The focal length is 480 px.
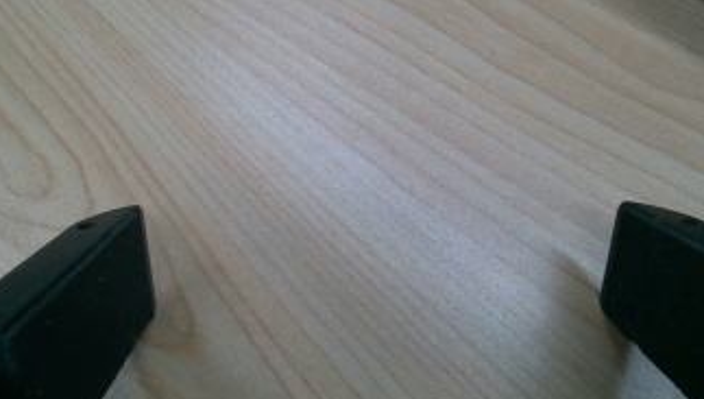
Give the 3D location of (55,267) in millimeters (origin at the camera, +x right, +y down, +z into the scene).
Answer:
(-39, 9, 60)

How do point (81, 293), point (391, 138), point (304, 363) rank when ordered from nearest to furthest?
point (81, 293), point (304, 363), point (391, 138)

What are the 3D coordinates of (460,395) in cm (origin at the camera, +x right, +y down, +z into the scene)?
(2.1, 3.7, 9.1)

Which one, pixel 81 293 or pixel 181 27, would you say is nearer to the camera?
pixel 81 293

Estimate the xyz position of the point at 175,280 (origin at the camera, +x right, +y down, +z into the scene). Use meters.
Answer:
(-0.037, 0.017, 0.099)

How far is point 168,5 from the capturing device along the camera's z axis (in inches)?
5.25

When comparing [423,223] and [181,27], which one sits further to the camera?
[181,27]

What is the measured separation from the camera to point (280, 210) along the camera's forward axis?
0.107 m

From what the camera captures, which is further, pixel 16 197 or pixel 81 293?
pixel 16 197

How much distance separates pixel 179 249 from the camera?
0.335 feet

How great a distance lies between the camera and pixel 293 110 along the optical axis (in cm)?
11.9

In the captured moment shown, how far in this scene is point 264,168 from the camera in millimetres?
111

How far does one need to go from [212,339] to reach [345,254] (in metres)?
0.032

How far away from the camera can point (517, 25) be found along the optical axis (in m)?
0.135

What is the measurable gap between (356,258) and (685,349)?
0.190ft

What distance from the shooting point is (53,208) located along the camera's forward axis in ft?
0.343

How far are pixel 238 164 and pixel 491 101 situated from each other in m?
0.066

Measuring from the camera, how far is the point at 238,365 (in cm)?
9.2

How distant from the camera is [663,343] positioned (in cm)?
7.4

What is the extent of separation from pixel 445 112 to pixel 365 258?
0.044 metres

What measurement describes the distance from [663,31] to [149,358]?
156 millimetres

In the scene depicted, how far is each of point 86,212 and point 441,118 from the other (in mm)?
87

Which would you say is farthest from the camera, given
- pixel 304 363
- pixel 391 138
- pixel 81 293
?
pixel 391 138
